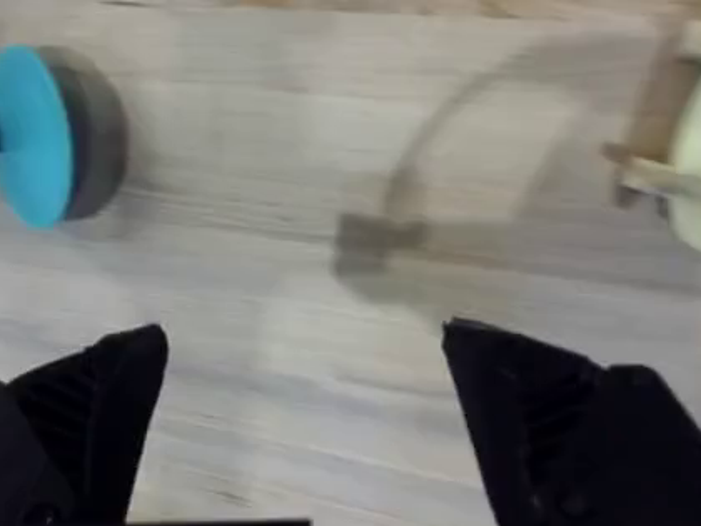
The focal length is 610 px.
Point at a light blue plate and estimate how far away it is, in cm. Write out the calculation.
Pixel: (29, 114)
Edges: (23, 47), (39, 225)
Span in pixels = √((39 − 23)² + (225 − 47)²) = 179 px
Real span ≈ 11.6 cm
Depth = focal length × real span / span in pixels = 610 × 11.6 / 179 = 39.5 cm
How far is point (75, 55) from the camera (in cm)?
40.1
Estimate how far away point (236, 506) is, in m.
0.457
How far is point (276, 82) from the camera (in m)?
0.371
